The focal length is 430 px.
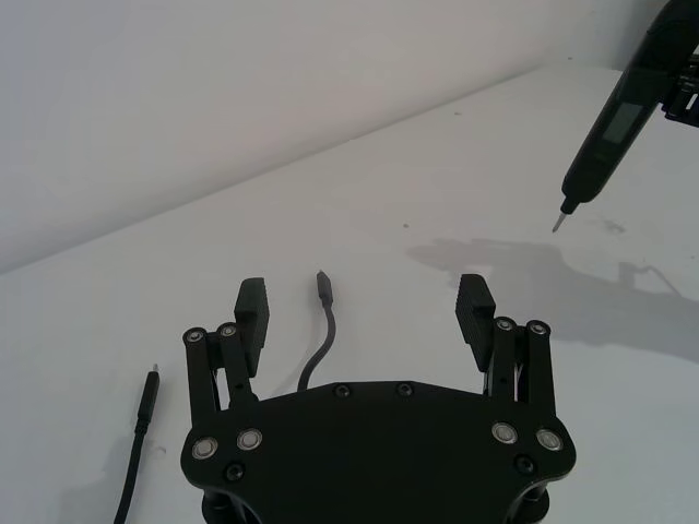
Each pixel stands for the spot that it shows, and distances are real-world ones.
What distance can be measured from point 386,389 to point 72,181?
37.7 centimetres

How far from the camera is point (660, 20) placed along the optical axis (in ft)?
0.77

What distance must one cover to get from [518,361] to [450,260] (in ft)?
0.69

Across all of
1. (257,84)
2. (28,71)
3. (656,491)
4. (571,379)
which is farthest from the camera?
(257,84)

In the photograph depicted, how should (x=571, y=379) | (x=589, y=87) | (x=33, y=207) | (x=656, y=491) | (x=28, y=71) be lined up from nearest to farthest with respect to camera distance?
(x=656, y=491), (x=571, y=379), (x=28, y=71), (x=33, y=207), (x=589, y=87)

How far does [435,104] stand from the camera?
2.042ft

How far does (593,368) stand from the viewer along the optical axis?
26.1 cm

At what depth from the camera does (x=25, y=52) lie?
320mm

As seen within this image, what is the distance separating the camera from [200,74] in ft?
1.33

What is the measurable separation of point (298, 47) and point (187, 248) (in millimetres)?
247

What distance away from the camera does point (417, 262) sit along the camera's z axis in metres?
0.34

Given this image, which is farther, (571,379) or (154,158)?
(154,158)

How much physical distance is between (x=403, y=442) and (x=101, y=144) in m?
0.39

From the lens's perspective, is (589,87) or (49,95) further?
(589,87)

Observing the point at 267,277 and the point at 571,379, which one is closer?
the point at 571,379

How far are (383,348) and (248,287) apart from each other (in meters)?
0.14

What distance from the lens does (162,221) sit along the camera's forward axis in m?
0.40

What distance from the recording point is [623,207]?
0.39 metres

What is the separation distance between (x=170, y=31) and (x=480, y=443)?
41.0 centimetres

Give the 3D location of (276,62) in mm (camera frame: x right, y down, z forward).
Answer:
(-77, -201, 446)

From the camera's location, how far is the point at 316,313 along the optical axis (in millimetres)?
302

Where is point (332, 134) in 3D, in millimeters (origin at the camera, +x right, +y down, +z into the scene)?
(-23, -150, 535)

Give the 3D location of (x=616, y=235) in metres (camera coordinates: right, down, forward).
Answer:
(0.226, -0.017, 0.364)
